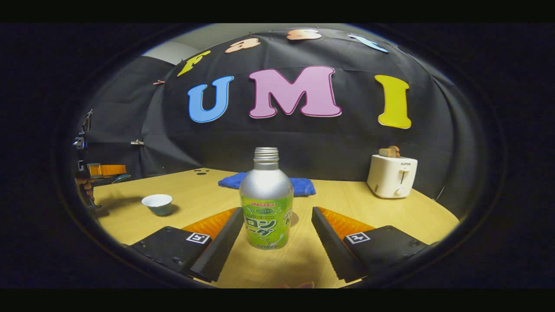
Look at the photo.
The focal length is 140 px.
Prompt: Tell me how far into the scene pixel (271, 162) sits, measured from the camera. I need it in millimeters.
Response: Its depth is about 164 millimeters.

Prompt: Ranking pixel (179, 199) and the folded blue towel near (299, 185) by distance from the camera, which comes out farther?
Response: The more distant is the folded blue towel near (299, 185).

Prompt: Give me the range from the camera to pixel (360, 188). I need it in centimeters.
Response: Roughly 46 centimeters.

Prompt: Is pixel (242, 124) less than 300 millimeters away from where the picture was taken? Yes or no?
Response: no

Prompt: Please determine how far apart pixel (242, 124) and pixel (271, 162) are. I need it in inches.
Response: That's roughly 20 inches.

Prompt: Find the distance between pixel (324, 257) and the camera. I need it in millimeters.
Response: The camera is 150 millimeters from pixel (324, 257).

